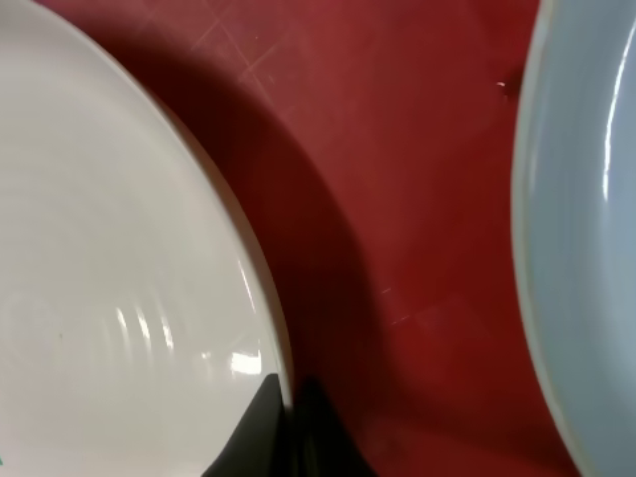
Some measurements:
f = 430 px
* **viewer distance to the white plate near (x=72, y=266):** 11.3 centimetres
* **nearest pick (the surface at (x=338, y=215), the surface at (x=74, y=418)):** the surface at (x=338, y=215)
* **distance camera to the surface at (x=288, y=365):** 9.2 centimetres
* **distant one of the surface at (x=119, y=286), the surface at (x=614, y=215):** the surface at (x=119, y=286)
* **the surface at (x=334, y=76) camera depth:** 8.7 centimetres
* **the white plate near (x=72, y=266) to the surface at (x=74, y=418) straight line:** 4.9 centimetres
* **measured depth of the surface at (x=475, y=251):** 8.6 centimetres
